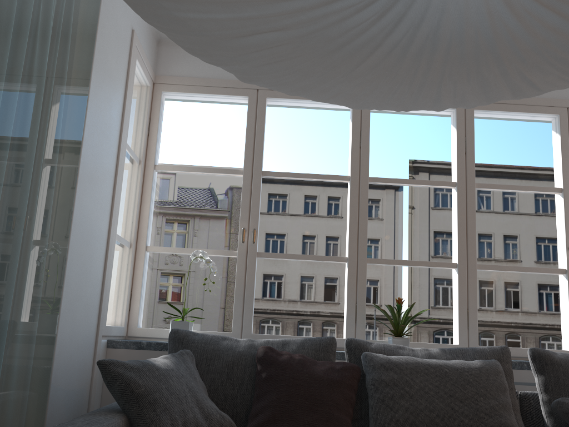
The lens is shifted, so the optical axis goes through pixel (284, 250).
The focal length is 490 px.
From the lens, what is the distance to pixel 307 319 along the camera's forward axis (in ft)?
190

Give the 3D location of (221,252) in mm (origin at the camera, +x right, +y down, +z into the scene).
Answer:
(-393, 14, 3065)

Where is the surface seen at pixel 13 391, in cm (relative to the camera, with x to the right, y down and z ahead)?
(-94, 49, 170)

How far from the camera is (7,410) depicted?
1671 millimetres

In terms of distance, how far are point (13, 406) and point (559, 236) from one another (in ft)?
109

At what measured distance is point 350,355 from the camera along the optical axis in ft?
7.84

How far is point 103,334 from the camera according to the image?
2545mm

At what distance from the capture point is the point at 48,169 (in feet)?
6.12

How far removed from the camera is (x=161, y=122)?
39.0 meters

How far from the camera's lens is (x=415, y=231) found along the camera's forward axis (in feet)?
175

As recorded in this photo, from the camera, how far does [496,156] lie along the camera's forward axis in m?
24.8

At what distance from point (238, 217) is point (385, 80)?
59.8m

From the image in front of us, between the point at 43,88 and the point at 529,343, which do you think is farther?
the point at 529,343

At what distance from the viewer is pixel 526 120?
102 feet

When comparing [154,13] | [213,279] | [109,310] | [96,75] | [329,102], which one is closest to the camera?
[154,13]

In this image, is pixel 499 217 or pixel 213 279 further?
pixel 213 279

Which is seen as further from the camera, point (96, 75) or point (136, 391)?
point (96, 75)

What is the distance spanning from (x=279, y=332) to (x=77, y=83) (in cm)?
5729

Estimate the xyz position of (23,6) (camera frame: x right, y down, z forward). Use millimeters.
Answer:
(-868, -811, 1634)

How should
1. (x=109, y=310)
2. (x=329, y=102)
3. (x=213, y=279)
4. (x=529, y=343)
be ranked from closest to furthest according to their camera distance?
1. (x=329, y=102)
2. (x=109, y=310)
3. (x=529, y=343)
4. (x=213, y=279)

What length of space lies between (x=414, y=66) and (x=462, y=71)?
0.10 m

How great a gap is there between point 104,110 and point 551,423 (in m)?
2.57

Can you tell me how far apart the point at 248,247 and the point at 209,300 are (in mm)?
57617
